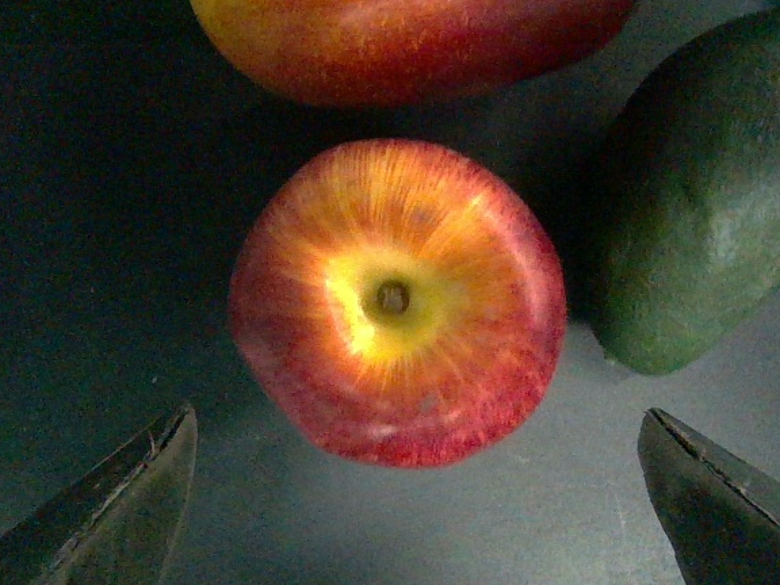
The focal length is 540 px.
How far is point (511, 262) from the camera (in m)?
0.106
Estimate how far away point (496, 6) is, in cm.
10.8
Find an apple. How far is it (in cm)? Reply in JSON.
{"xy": [398, 299], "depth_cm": 10.9}
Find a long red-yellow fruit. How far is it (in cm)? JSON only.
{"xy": [413, 29], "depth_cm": 10.9}
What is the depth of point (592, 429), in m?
0.172
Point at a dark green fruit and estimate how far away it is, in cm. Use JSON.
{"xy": [704, 203], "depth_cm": 12.0}
